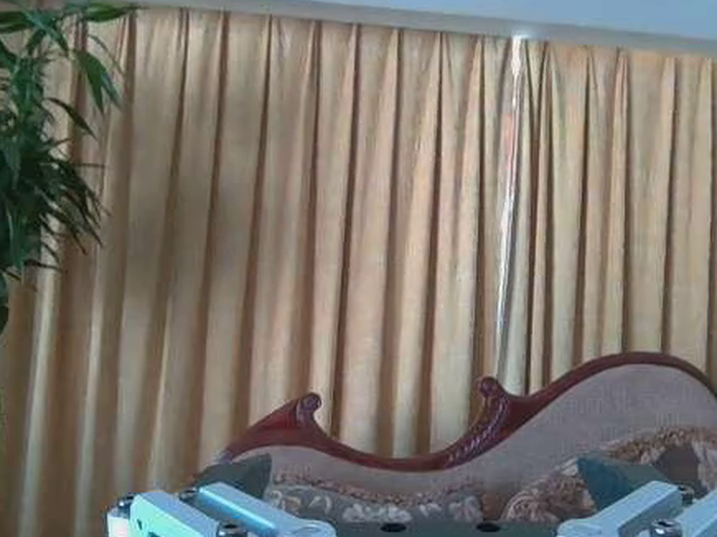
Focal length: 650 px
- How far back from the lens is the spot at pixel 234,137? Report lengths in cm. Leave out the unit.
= 263.1
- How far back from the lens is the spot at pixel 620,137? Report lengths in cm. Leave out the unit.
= 271.5
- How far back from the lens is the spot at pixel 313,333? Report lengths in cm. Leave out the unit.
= 255.2
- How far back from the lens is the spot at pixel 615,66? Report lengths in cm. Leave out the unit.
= 275.5
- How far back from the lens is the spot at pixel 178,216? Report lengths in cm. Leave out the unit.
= 258.6
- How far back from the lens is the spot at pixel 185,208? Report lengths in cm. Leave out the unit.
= 259.0
